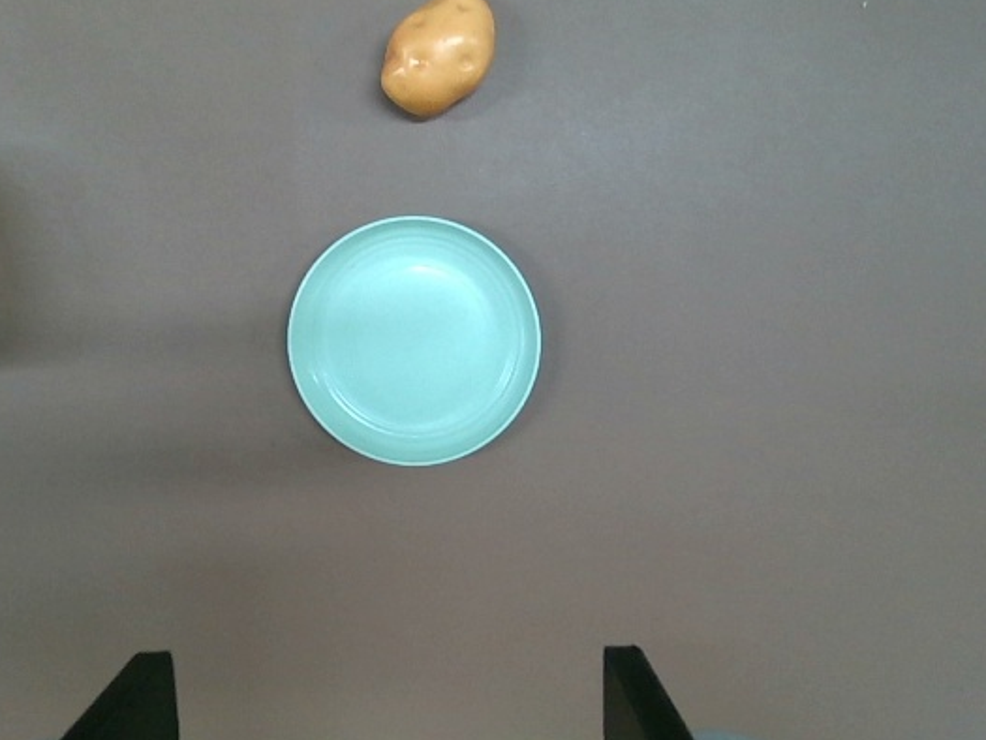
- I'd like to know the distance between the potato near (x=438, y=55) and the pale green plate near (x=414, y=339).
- 205 millimetres.
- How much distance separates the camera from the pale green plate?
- 571 millimetres.
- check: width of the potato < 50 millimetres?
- Nope.
